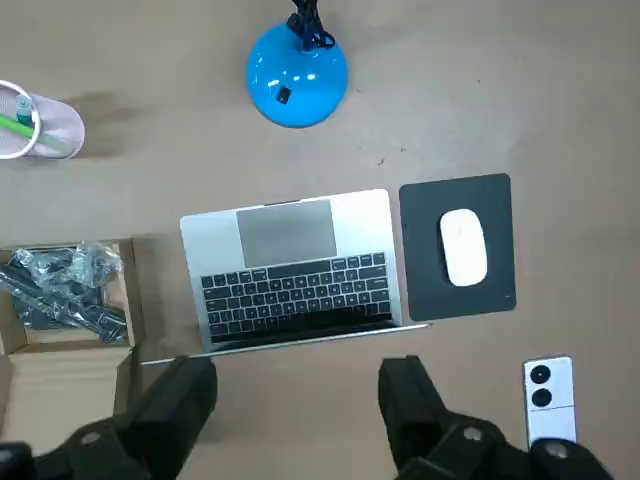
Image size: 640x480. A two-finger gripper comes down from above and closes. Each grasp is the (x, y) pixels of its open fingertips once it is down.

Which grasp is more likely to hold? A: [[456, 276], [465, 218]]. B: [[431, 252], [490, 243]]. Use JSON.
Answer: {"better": "B", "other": "too_narrow"}

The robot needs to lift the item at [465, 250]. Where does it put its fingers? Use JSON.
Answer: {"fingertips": [[434, 251], [486, 242]]}

